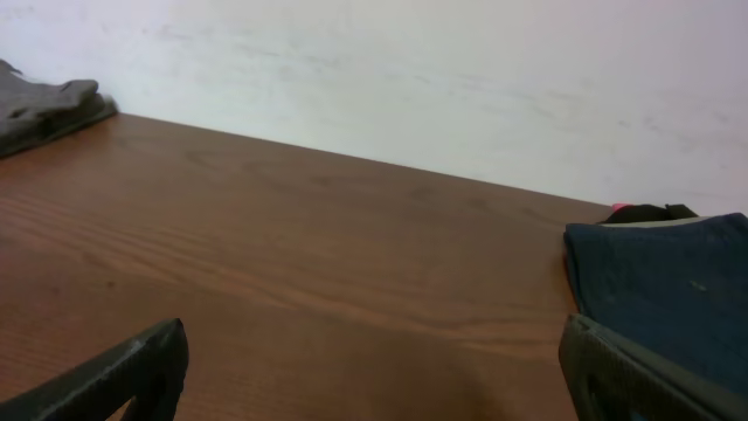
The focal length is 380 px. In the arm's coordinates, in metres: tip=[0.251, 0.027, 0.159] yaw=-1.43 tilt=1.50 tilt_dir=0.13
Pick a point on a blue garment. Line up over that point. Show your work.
Blue garment: pixel (658, 278)
Where the gripper would land: below the image
Error right in the image ≈ 0.300 m
Error up in the image ≈ 0.230 m
Image right, in the arm's axes = (cos(yaw), sin(yaw)) = (cos(-1.43), sin(-1.43)) = (0.140, -0.990)
Image up, in the arm's axes = (-sin(yaw), cos(yaw)) = (0.990, 0.140)
Move = error right · image right + error up · image up = 0.300 · (0.140, -0.990) + 0.230 · (0.990, 0.140) = (0.270, -0.265) m
New position = tip + move = (0.251, 0.027) + (0.270, -0.265) = (0.521, -0.238) m
Distance to move = √(0.270² + (-0.265)²) = 0.378 m
Already lined up (within 0.02 m)? 0.378 ≥ 0.02, so no
